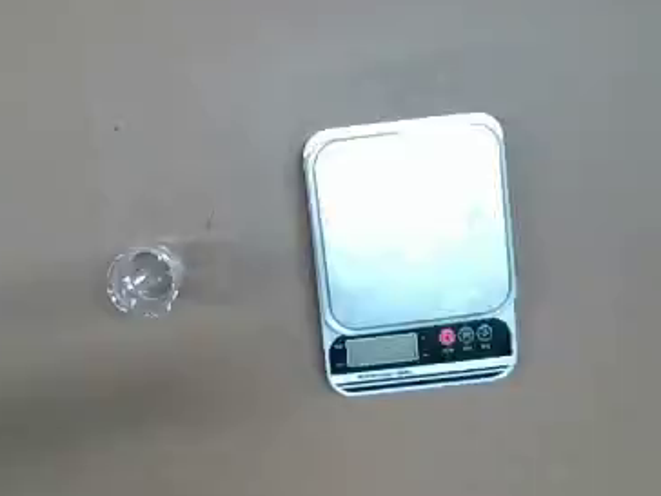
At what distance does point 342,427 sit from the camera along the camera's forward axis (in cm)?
56.2

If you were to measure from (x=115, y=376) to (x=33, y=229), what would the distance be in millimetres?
132

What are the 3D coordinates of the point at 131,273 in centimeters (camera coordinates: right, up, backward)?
(-15.5, -2.0, -53.6)

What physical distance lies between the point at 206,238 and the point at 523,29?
0.937 ft

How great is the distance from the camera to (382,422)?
0.56 meters

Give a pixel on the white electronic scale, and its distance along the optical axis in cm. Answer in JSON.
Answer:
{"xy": [411, 251], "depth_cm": 52.3}

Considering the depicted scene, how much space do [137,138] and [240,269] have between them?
5.01 inches

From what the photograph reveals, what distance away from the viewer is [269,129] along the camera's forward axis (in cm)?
53.6

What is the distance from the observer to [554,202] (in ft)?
1.84

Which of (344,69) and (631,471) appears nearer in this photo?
(344,69)

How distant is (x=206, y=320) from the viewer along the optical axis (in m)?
0.55

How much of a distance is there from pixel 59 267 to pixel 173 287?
0.09m

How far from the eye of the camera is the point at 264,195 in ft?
1.77

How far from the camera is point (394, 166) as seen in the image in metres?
0.52

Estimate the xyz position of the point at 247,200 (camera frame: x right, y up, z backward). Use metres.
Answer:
(-0.064, 0.036, -0.540)

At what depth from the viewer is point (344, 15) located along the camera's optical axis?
1.749 ft

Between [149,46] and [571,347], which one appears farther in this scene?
[571,347]
